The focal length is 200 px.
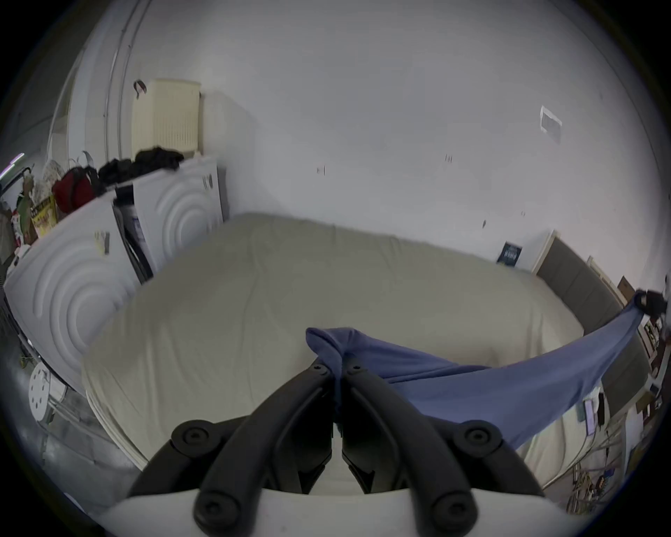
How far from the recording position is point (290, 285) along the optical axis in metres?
0.631

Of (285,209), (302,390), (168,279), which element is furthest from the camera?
(285,209)

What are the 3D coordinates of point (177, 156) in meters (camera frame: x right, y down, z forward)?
(-0.813, -0.583, 0.698)

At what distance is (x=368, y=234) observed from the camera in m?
1.039

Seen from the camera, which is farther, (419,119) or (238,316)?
(419,119)

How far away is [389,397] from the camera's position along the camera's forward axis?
0.066 metres

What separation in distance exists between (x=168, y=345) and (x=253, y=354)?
24.7 centimetres

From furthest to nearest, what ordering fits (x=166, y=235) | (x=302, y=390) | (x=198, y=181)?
(x=198, y=181) > (x=166, y=235) > (x=302, y=390)

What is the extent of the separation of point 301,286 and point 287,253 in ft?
0.698

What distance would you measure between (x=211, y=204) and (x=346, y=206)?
777mm

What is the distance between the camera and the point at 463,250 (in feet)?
3.503

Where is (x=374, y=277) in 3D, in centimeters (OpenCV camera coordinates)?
(14.1, 3.0, 72.0)

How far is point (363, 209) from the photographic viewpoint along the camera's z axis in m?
1.060

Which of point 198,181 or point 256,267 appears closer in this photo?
point 256,267

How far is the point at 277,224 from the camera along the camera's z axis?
1.032 metres

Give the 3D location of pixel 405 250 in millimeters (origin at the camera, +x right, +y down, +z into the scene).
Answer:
(346, -93, 941)

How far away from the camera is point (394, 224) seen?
1075 millimetres

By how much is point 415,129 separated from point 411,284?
76.2 centimetres

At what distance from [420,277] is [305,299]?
0.466m

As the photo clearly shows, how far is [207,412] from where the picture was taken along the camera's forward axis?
280 millimetres

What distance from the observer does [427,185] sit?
3.030ft

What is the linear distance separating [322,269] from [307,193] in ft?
1.820

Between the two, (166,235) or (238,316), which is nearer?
(238,316)
